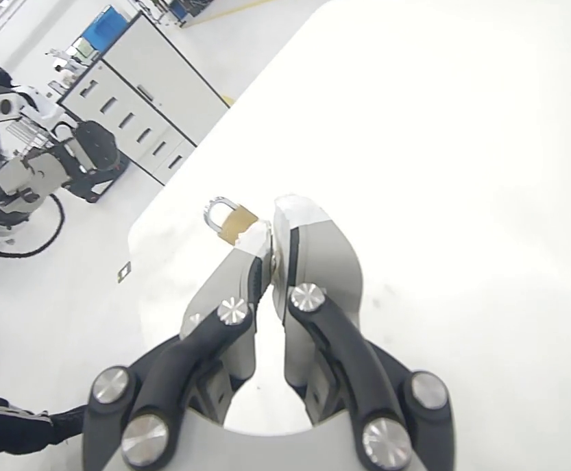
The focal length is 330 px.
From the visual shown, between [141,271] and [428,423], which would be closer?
[428,423]

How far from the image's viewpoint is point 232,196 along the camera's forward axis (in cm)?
44.0

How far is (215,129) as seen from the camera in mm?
597

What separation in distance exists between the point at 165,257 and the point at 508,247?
1.330ft

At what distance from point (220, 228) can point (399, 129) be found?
21.2cm

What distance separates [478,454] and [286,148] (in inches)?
13.62

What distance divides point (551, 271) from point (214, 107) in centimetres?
201.6

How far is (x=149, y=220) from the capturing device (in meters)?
0.581

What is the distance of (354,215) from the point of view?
296 mm

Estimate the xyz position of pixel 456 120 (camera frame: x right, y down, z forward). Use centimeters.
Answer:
(14.5, -9.8, 28.2)

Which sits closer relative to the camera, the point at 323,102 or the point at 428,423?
the point at 428,423

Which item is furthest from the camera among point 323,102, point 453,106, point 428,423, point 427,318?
point 323,102

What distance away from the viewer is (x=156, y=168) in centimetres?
189.5

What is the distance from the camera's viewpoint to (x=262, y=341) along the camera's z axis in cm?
28.8

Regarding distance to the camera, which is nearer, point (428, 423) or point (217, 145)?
point (428, 423)

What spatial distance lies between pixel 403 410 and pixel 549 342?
0.506ft

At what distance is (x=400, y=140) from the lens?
30.9 centimetres

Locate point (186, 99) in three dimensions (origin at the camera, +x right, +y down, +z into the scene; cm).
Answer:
(-55.8, -80.0, 182.5)

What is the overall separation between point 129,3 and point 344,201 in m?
6.109

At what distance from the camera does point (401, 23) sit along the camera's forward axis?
406 mm

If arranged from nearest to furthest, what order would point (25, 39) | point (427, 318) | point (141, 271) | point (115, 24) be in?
point (427, 318), point (141, 271), point (115, 24), point (25, 39)

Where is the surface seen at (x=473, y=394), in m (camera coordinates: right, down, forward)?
(0.101, 0.084, 0.185)

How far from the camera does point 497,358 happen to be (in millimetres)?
187
